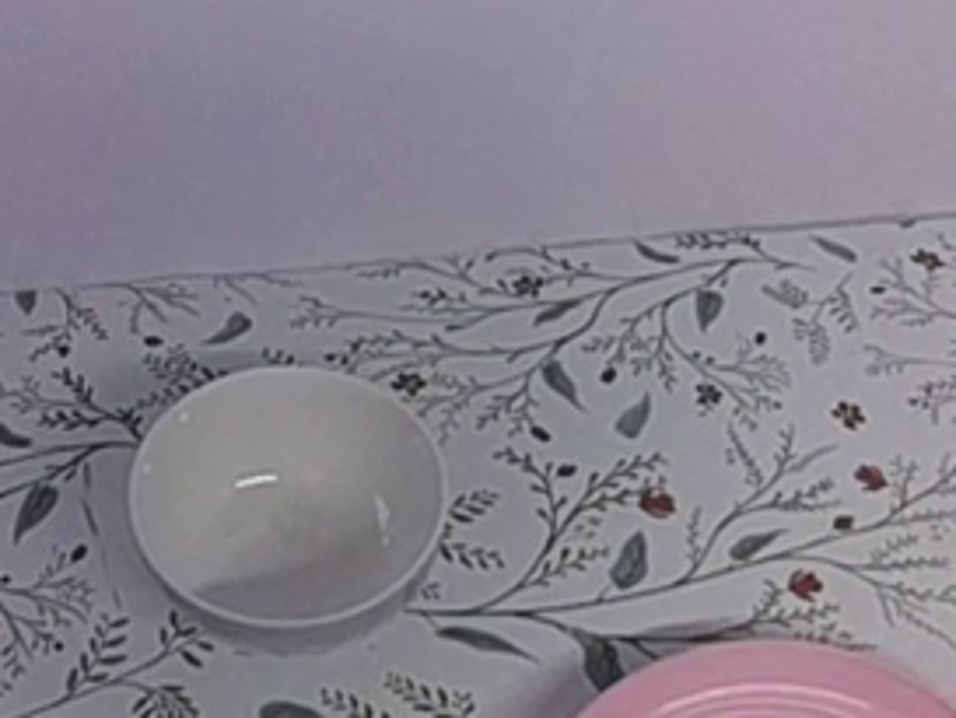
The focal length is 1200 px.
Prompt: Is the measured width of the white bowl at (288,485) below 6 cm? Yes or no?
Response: No

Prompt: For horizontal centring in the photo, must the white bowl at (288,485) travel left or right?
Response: Right

